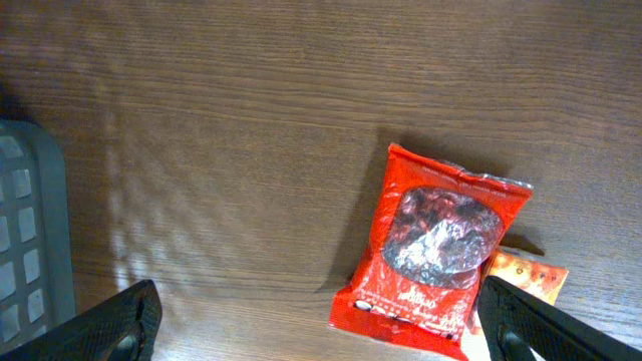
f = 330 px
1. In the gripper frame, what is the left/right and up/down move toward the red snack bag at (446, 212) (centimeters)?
right: 9 cm; down: 6 cm
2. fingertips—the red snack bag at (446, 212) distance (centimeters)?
18 cm
